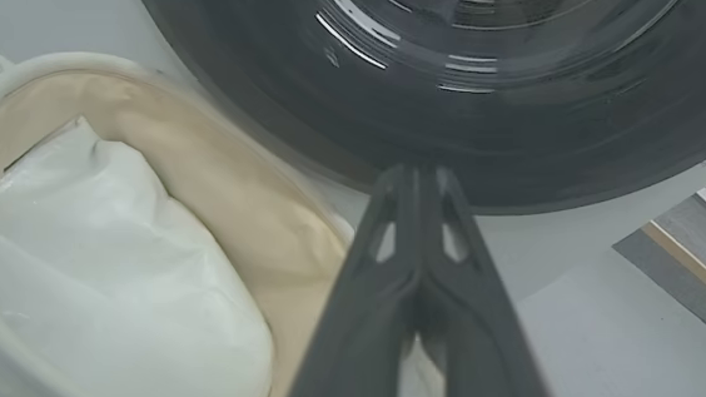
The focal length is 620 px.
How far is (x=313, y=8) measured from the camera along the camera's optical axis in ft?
1.45

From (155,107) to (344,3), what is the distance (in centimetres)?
18.2

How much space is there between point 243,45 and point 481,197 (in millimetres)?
208

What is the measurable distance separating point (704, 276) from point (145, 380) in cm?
130.1

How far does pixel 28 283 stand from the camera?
0.48 m

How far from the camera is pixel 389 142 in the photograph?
46.4cm

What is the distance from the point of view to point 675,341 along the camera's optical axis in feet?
4.05

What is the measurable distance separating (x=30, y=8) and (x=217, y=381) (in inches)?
12.99

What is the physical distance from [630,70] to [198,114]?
34.1 centimetres

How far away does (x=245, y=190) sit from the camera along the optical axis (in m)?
0.55

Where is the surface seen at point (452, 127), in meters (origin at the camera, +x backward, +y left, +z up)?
(-0.459, -0.074, 0.053)

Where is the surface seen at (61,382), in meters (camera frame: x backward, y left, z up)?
(-0.330, 0.139, -0.088)

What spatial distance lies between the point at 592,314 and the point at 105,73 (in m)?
0.93

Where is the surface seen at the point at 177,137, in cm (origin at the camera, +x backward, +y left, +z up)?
(-53.5, 14.6, 5.2)

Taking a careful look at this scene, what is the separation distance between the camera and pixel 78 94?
496 mm

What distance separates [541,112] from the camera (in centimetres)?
44.1

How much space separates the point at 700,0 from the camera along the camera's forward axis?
369 millimetres

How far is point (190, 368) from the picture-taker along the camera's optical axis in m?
0.51
